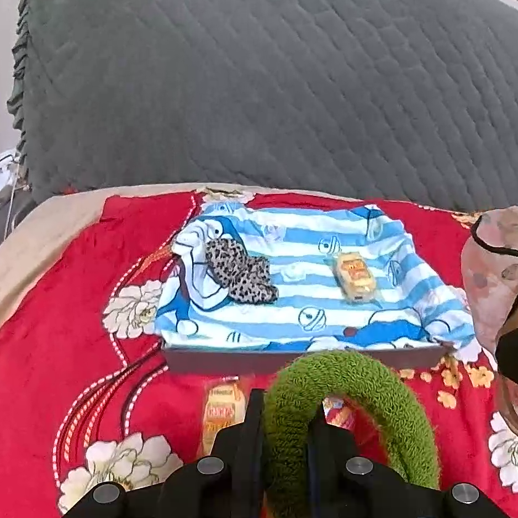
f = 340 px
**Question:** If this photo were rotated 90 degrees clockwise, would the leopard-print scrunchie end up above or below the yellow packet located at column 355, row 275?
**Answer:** above

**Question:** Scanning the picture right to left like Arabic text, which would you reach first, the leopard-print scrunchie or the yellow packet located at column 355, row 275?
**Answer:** the yellow packet

